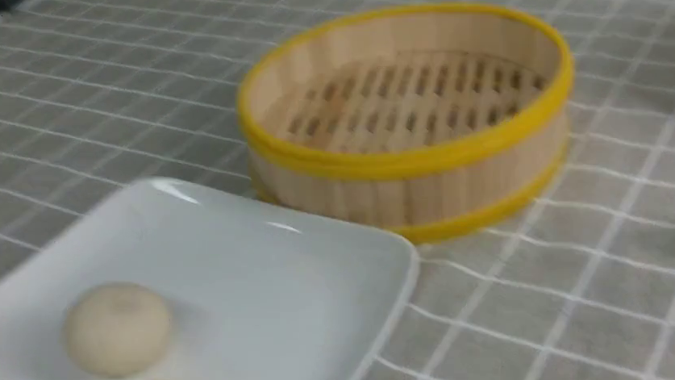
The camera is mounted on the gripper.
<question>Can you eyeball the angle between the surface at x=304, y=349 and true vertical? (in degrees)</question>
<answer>89°</answer>
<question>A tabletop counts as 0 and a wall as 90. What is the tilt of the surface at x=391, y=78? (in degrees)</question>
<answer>4°</answer>
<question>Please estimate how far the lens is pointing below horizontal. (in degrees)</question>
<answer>33°</answer>
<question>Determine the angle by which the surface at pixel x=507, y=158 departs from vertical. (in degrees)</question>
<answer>3°</answer>
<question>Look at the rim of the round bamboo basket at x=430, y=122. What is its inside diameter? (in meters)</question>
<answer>0.218 metres</answer>
